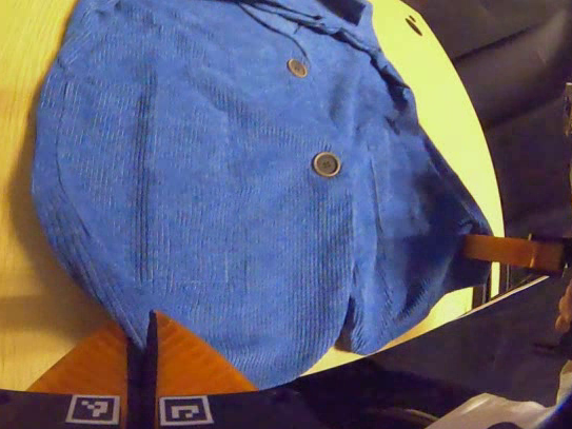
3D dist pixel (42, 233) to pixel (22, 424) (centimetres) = 14
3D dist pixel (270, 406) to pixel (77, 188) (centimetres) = 16
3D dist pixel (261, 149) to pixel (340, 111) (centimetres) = 10
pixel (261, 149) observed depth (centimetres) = 24
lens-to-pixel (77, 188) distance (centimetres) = 16
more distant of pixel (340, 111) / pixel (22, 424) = pixel (340, 111)
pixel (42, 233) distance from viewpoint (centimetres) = 15
